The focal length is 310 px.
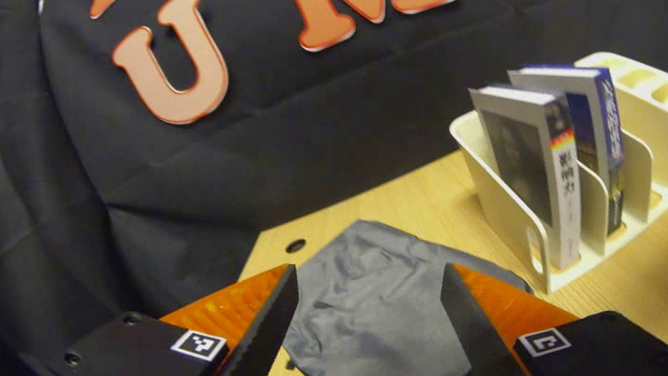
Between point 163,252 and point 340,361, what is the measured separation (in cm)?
74.4

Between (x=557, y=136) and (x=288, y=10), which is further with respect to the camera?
(x=288, y=10)

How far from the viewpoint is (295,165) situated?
728 millimetres

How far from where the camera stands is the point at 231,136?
2.230 feet

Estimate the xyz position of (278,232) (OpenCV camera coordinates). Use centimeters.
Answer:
(-15.6, 14.5, 82.7)

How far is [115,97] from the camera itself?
2.045 ft

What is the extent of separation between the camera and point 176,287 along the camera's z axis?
84.6 centimetres

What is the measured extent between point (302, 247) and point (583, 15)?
1052 mm

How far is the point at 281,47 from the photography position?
56.1 cm

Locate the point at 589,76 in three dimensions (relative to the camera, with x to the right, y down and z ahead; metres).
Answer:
(0.254, -0.115, 0.198)

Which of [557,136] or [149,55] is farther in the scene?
[149,55]

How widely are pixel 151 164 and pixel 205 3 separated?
0.49 metres

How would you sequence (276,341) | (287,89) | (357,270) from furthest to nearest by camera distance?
(287,89), (357,270), (276,341)

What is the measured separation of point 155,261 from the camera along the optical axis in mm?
834

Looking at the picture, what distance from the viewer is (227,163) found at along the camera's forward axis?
0.72 metres

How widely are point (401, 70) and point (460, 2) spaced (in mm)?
236

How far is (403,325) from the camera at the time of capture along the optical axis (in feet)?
1.10

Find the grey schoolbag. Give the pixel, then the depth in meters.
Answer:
(372, 326), 0.361 meters
